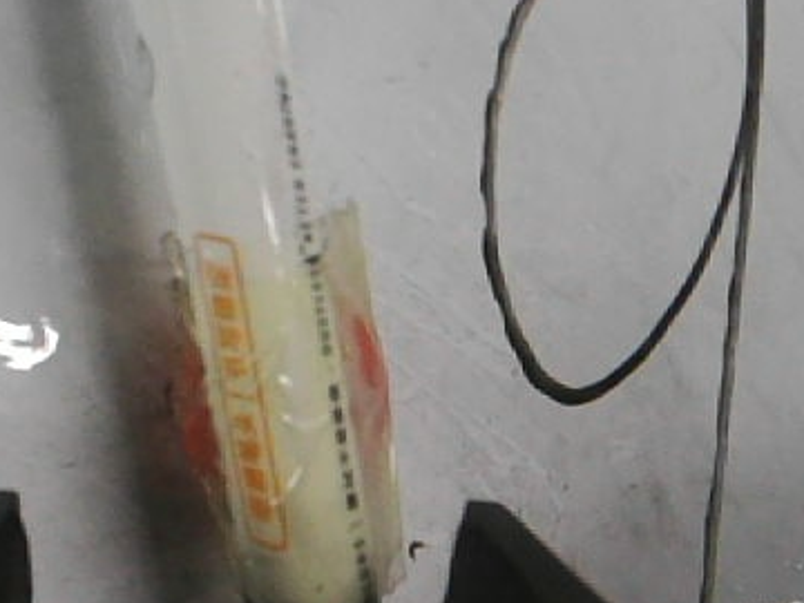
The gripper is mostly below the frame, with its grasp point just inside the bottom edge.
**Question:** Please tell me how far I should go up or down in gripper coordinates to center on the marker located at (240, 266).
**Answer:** 3.3 centimeters up

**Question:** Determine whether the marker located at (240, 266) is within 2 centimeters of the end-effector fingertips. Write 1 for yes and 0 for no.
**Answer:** 0

